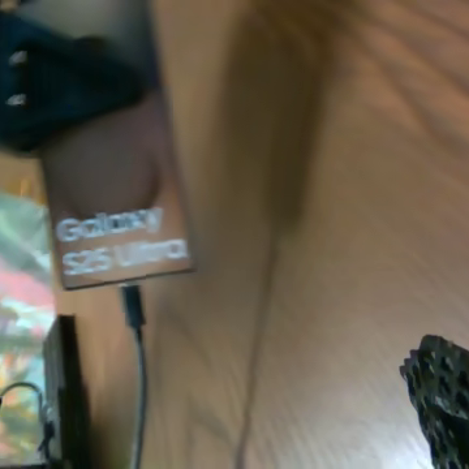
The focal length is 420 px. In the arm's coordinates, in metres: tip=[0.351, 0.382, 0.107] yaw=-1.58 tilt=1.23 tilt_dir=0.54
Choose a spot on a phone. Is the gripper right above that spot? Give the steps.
Phone: at (116, 171)
Spot straight below the gripper: (445, 417)
Offset right in the picture ≈ -0.088 m
Offset up in the picture ≈ 0.122 m
Picture right, in the arm's axes = (cos(yaw), sin(yaw)) = (cos(-1.58), sin(-1.58)) = (-0.009, -1.000)
Picture up, in the arm's axes = (-sin(yaw), cos(yaw)) = (1.000, -0.009)
Move = offset right × picture right + offset up × picture up = -0.088 × (-0.009, -1.000) + 0.122 × (1.000, -0.009) = (0.123, 0.087) m
Target = tip + move = (0.351, 0.382) + (0.123, 0.087) = (0.474, 0.469) m
Length of the move = √(0.123² + 0.087²) = 0.151 m
Lined up (within 0.02 m)? 0.151 ≥ 0.02, so no
